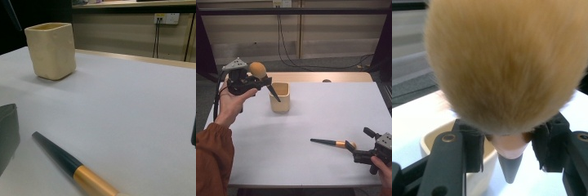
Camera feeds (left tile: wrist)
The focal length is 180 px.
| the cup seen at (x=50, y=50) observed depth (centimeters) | 35.2 |
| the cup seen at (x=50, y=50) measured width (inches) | 3.8 |
